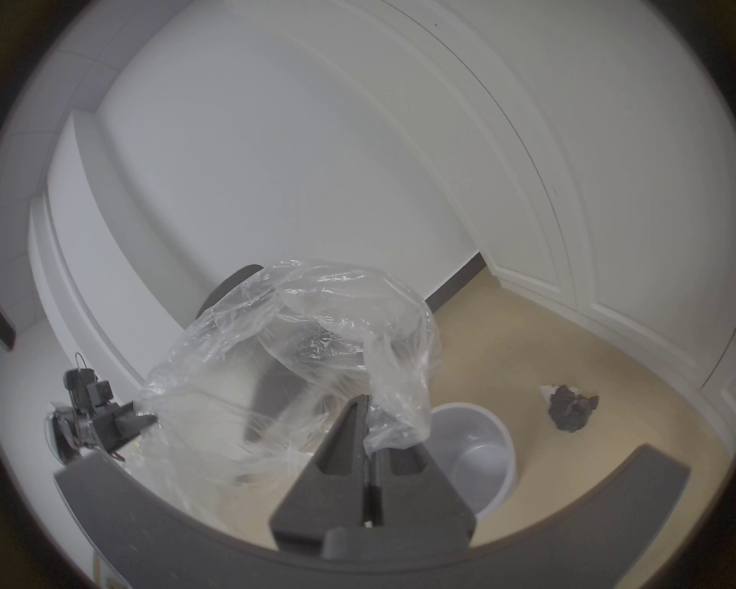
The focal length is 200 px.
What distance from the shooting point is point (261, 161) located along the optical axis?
679mm

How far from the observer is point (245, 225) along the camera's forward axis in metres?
0.764

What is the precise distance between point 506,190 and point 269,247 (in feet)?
2.888

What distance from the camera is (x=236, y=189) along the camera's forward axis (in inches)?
27.68

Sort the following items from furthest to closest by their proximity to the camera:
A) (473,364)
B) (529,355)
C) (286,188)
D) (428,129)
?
(286,188) > (473,364) > (529,355) > (428,129)

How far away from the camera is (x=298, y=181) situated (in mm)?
734

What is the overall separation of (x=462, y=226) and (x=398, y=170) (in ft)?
1.309

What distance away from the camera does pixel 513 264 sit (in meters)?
0.556

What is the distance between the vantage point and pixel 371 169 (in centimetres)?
74.8

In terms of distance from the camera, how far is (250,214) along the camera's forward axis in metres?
0.753

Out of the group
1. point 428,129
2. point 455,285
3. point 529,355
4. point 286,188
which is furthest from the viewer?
point 455,285

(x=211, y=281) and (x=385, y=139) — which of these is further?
(x=211, y=281)

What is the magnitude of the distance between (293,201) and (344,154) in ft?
0.961

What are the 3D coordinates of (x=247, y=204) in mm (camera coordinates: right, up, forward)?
(-527, 394, 735)

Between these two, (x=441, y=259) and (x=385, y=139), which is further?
(x=441, y=259)

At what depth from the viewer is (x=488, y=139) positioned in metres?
0.291

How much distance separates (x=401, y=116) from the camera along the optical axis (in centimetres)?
44.0

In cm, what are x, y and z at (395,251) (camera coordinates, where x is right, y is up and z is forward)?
(12.5, 19.4, 87.8)

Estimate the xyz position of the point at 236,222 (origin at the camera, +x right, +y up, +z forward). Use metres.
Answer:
(-0.589, 0.322, 0.754)

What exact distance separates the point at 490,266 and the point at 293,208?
84.7 cm

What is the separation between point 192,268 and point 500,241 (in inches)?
51.96

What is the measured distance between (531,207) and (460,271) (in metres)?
0.619

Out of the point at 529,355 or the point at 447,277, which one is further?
the point at 447,277
